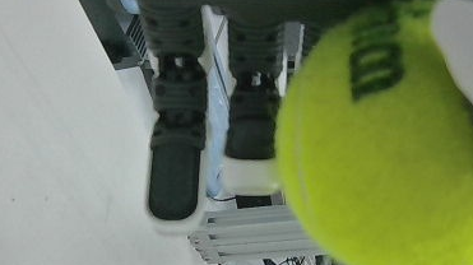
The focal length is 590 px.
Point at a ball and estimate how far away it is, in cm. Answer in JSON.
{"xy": [392, 180], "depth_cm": 10.1}
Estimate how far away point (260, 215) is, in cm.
59.8
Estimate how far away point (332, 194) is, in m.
0.110
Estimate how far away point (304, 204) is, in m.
0.115
